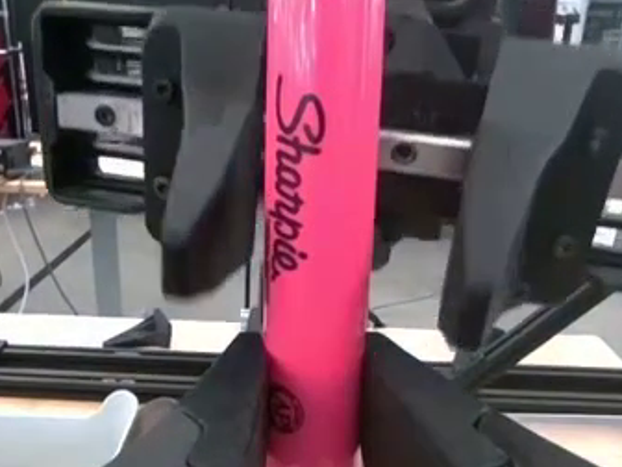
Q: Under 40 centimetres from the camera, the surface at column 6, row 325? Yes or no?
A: No.
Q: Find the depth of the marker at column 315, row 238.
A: 9.0 centimetres.
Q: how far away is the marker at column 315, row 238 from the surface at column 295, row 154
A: 1.3 centimetres.
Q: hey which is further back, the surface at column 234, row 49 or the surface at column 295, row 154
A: The surface at column 234, row 49.
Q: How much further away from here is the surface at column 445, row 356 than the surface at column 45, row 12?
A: 51.0 centimetres.
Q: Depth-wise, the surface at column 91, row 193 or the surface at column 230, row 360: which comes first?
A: The surface at column 230, row 360.
